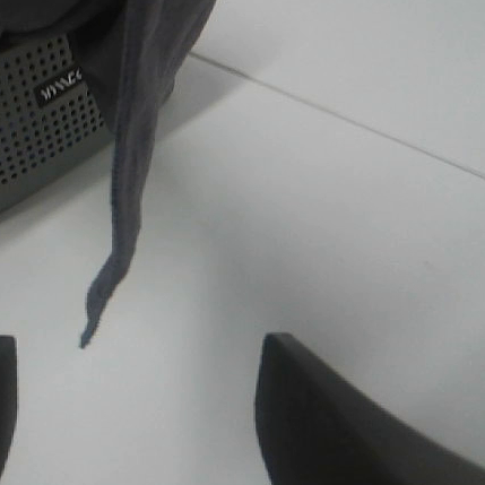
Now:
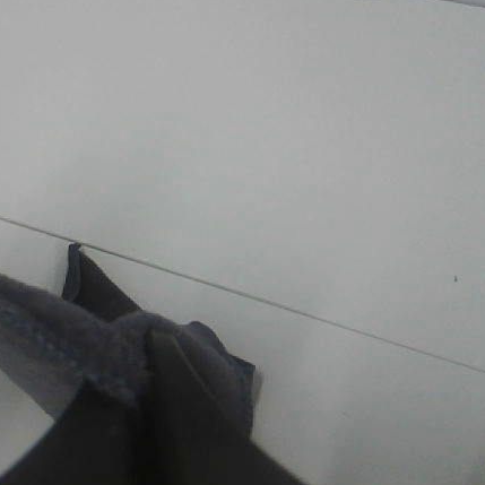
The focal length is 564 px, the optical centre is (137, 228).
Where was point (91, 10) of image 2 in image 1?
out of view
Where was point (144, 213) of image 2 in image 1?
[461, 109]
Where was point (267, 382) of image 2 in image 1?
out of view
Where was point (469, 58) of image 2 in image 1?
out of view
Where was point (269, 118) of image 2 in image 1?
out of view
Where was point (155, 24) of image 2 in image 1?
out of view
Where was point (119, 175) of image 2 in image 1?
[432, 71]
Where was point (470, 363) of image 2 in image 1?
out of view
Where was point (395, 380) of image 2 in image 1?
out of view
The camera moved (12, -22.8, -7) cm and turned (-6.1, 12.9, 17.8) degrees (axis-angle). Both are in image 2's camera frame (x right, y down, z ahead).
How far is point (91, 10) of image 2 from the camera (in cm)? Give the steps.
In image 1: out of view, so can't triangulate
Depth by eye ≈ 86.1 cm
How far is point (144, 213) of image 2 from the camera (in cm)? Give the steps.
In image 1: (461, 109)
Lens distortion: small
Without the rotation = (461, 109) rotated by (6.1, -12.9, -17.8) degrees = (263, -12)
Disparity in y = -12 − 213 = -225 px
Pixels from centre = -12 − 228 = -240 px
Depth = (focal length × move down − pixels from centre × move ahead) / disparity = (564 × (-22.8) − (-240) × (-7)) / (-225) = (-12859.2 − 1680) / (-225) = -14539.2 / (-225) = 64.6 cm
